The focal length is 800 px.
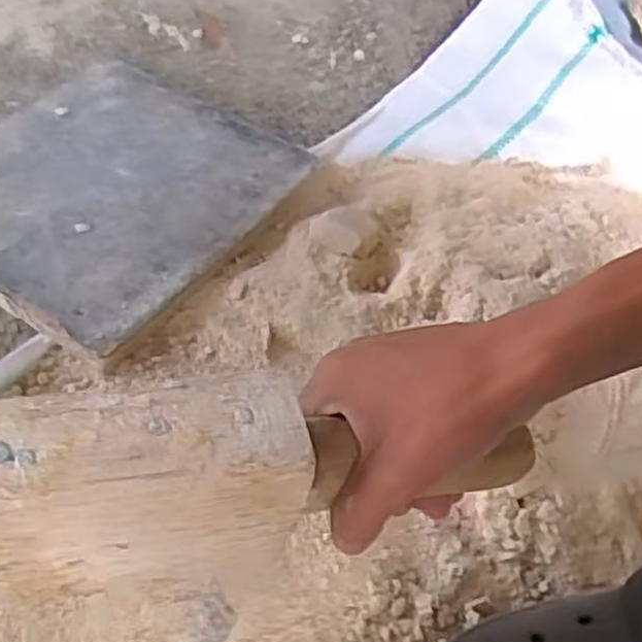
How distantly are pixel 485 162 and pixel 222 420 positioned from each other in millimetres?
460

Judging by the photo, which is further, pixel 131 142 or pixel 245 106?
pixel 245 106

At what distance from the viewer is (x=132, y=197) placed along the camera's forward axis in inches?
23.41

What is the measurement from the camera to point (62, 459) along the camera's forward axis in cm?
27.9

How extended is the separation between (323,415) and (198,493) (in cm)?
8.1

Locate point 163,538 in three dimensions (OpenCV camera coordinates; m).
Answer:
(-0.064, 0.089, 0.321)

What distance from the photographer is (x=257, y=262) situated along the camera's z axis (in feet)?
1.89

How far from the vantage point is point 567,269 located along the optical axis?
56.8 cm

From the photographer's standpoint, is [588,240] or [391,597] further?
[588,240]

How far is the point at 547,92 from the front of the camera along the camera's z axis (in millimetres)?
719

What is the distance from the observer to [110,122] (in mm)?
643

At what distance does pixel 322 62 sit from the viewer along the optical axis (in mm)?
743

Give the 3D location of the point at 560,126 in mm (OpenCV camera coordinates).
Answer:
(205, -168, 711)

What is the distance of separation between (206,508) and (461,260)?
31.6cm

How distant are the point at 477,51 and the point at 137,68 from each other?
302mm

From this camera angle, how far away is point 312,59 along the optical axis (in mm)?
750

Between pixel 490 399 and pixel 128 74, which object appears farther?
pixel 128 74

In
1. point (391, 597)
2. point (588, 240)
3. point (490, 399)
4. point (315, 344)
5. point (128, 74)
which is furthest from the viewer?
point (128, 74)

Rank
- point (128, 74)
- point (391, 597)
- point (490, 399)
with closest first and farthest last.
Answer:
point (490, 399), point (391, 597), point (128, 74)

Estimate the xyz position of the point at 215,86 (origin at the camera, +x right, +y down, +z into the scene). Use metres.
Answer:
(-0.095, -0.211, 0.723)

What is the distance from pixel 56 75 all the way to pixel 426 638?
54.4 centimetres

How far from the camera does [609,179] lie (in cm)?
70.7
